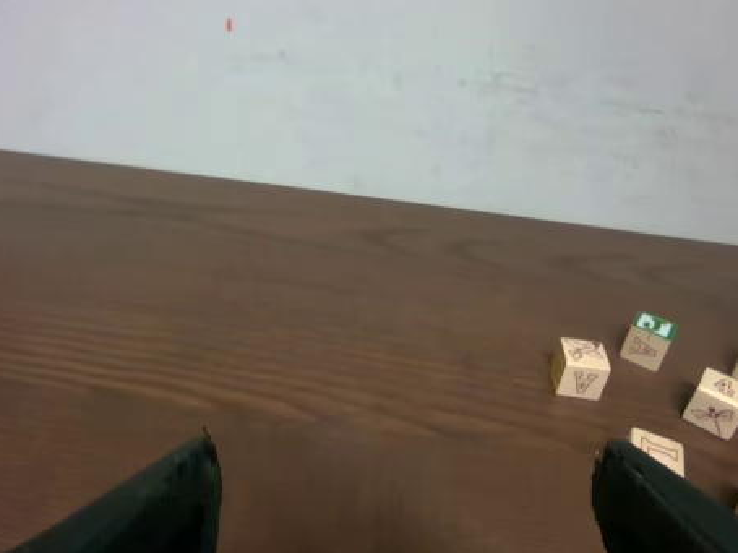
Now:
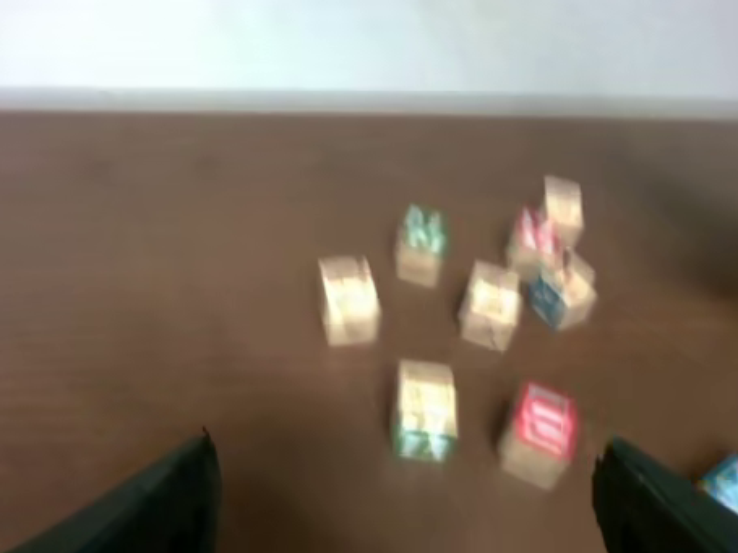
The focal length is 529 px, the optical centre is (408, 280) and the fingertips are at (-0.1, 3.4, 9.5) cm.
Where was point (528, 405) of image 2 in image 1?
out of view
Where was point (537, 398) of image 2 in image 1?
out of view
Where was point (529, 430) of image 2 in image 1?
out of view
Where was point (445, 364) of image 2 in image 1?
[675, 440]
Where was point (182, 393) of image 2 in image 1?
[438, 401]
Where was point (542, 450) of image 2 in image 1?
out of view
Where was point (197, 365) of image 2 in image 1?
[450, 385]
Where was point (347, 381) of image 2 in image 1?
[572, 427]
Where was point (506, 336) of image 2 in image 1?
[732, 427]
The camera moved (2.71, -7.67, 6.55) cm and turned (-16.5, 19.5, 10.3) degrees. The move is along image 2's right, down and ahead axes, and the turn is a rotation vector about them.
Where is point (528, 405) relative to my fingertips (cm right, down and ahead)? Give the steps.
Match in image 1: out of view, so can't triangulate
Depth ≈ 28.0 cm
Right of the camera = (x − centre x) × depth / focal length = (528 − 408) × 28.0 / 529 = 6.4 cm
Down from the camera = (y − centre y) × depth / focal length = (405 − 280) × 28.0 / 529 = 6.6 cm
Offset = (right, down, depth) − fingertips = (6.4, 6.6, 28.0) − (-0.1, 3.4, 9.5) = (6.5, 3.2, 18.5) cm
If I closed now, would that point be between the fingertips? no
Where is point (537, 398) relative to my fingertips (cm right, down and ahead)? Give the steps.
Match in image 1: out of view, so can't triangulate
Depth ≈ 28.6 cm
Right of the camera = (x − centre x) × depth / focal length = (537 − 408) × 28.6 / 529 = 7.0 cm
Down from the camera = (y − centre y) × depth / focal length = (398 − 280) × 28.6 / 529 = 6.4 cm
Offset = (right, down, depth) − fingertips = (7.0, 6.4, 28.6) − (-0.1, 3.4, 9.5) = (7.1, 3.0, 19.1) cm
If I closed now, would that point be between the fingertips? no
